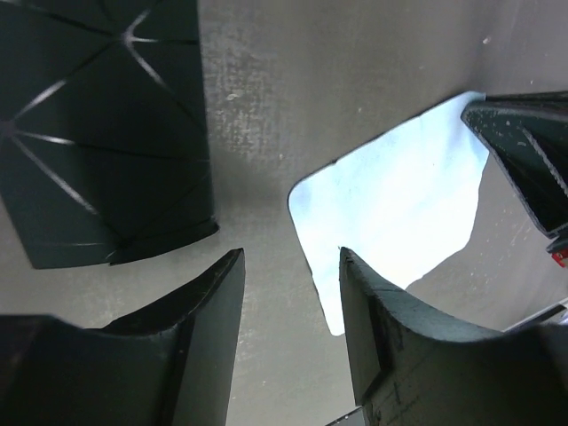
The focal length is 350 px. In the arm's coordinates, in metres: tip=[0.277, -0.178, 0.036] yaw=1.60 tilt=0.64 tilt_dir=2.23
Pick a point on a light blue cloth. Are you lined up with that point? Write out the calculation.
Light blue cloth: at (395, 201)
Spot straight below the gripper: (265, 232)
Gap right in the picture ~ 0.086 m
Gap up in the picture ~ -0.007 m (measured parallel to the ground, though from here the point appears above the landing spot)
Picture right, in the arm's axes = (cos(yaw), sin(yaw)) = (cos(1.60), sin(1.60)) = (-0.029, 1.000)
Picture up, in the arm's axes = (-sin(yaw), cos(yaw)) = (-1.000, -0.029)
Move = gap right * picture right + gap up * picture up = 0.086 * (-0.029, 1.000) + (-0.007) * (-1.000, -0.029) = (0.005, 0.086) m
Goal = tip + move = (0.277, -0.178) + (0.005, 0.086) = (0.282, -0.092) m
Distance to move = sqrt(0.005**2 + 0.086**2) = 0.086 m
Lined up (within 0.02 m)? 0.086 >= 0.02, so no
